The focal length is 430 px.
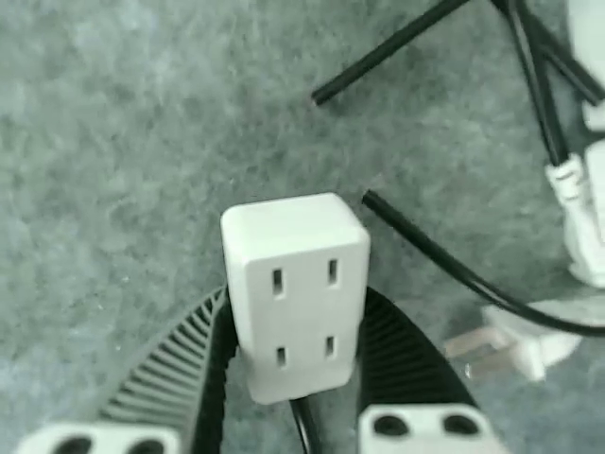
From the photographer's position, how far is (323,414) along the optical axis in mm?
135

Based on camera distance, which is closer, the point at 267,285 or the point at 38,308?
the point at 267,285

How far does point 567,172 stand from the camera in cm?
12.3

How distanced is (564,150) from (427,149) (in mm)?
40

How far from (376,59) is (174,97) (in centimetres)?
5.4

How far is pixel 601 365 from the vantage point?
14.5 centimetres

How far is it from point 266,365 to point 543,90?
4.22 inches

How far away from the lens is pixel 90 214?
0.114m

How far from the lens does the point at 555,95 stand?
125mm

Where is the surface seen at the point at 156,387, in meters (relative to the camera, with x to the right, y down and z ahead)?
(-0.028, 0.031, 0.083)

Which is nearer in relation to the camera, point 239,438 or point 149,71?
point 149,71

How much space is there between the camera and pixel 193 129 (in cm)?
11.4

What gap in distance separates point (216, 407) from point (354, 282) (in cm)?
3.9

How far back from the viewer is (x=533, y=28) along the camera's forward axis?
0.118m

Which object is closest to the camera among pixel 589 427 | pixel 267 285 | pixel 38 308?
pixel 267 285

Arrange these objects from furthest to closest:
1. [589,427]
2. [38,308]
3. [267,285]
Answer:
[589,427]
[38,308]
[267,285]

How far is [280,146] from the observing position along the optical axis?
118 millimetres

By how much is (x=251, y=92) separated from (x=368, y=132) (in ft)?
0.112

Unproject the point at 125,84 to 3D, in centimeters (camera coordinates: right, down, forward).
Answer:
(-4.5, -3.7, 11.0)

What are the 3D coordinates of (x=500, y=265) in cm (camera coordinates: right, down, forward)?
(6.2, 1.2, 13.3)

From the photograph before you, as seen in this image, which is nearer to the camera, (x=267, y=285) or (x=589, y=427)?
(x=267, y=285)

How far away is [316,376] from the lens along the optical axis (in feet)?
0.360

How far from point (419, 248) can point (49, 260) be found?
4.01 inches
